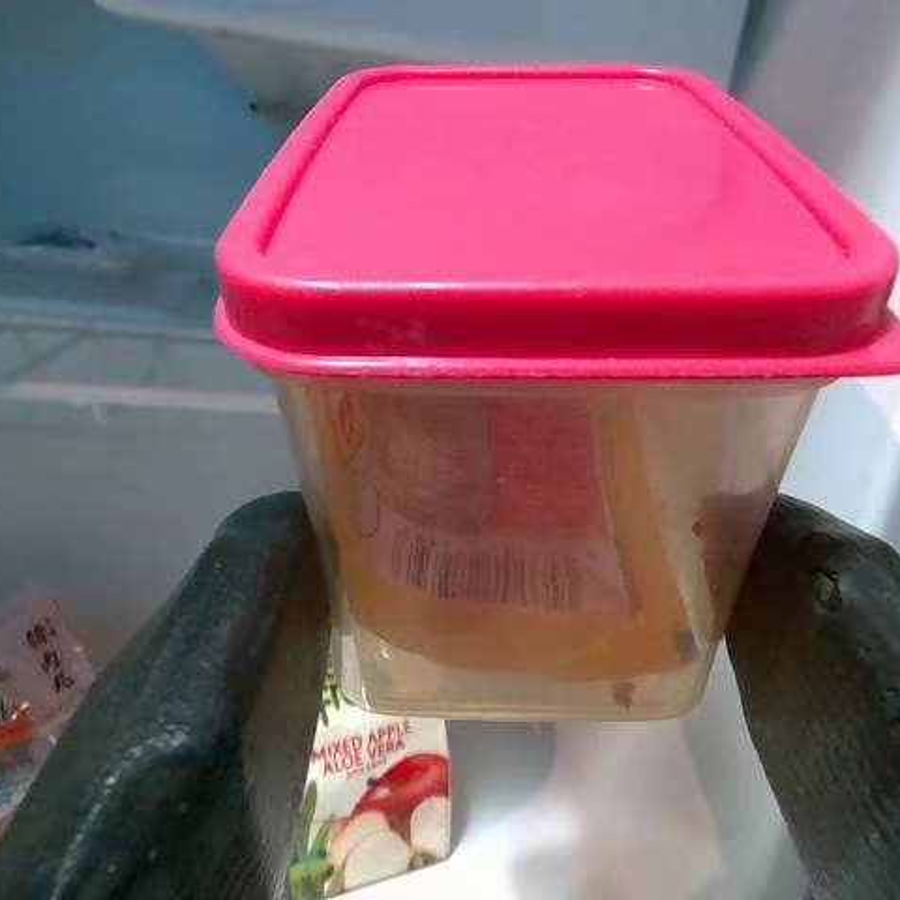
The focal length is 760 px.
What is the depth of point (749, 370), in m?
0.06
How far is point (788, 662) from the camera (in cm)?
7.9
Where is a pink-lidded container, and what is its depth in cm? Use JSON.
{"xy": [552, 304], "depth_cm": 6.0}
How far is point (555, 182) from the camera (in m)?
0.09
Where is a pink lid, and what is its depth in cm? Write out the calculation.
Location: (582, 220)
Edge pixels: (231, 222), (870, 222)
Apparent span = 870 - 231 = 639 px
True span ~ 6.0 cm
Distance = focal length * true span / apparent span = 760 * 6.0 / 639 = 7.1 cm
